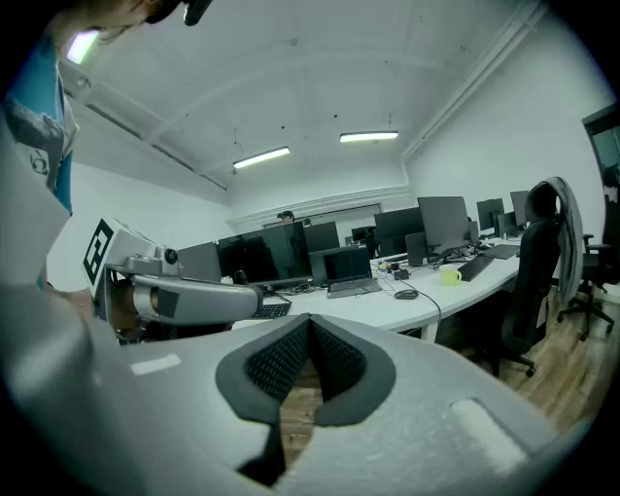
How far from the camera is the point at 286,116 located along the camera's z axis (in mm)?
2110

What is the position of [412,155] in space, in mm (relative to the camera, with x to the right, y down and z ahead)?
(2553, -2297, 2836)

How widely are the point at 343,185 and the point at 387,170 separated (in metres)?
1.25

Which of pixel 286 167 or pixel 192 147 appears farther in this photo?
pixel 286 167

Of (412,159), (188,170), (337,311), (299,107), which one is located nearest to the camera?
(337,311)

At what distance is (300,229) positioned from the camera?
0.84m

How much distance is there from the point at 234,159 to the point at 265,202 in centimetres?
133.5

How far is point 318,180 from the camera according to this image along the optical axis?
3.48 m

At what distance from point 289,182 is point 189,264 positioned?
3.16 m

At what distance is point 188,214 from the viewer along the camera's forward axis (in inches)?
98.83

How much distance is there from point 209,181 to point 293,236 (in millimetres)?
3867

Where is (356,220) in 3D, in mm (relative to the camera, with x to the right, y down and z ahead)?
(1278, -765, 3919)

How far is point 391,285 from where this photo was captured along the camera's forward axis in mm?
761

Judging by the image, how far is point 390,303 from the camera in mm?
576

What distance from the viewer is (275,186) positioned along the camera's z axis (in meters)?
3.62

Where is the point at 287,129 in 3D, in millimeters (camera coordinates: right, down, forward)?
(-460, -2370, 2450)

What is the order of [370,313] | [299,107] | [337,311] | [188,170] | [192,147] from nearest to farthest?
[370,313]
[337,311]
[299,107]
[192,147]
[188,170]

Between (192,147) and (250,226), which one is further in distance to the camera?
(250,226)

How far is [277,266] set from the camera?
879 mm

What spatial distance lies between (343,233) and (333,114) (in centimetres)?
284.0

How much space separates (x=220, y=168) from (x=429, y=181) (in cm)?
505.5

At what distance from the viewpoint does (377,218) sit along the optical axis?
1127 millimetres

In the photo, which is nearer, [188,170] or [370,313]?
[370,313]
